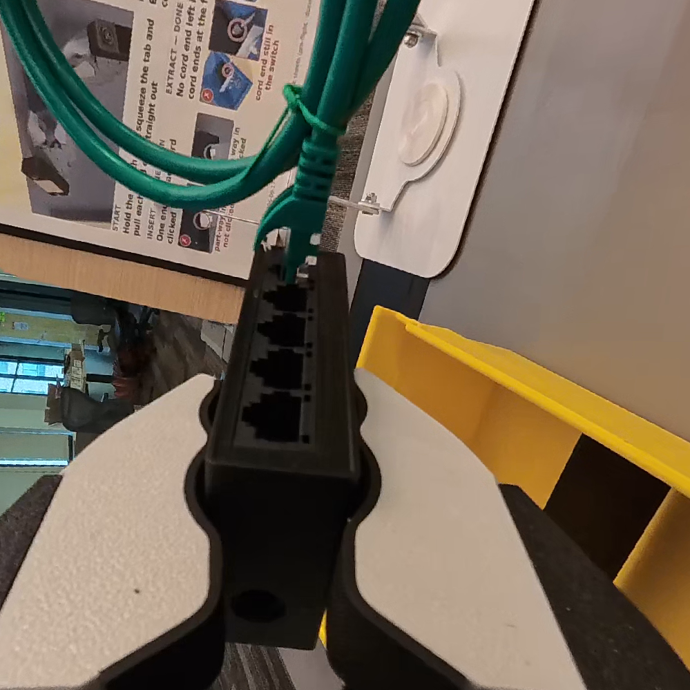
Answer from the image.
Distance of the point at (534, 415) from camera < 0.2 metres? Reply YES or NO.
NO.
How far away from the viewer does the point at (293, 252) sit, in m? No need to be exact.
Roughly 0.13 metres.
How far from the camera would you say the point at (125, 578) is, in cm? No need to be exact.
Approximately 7 centimetres.
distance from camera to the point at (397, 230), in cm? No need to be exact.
52 centimetres, roughly.
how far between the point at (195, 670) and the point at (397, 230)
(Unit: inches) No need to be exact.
I'd say 19 inches.
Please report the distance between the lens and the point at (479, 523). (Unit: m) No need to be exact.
Around 0.09 metres.
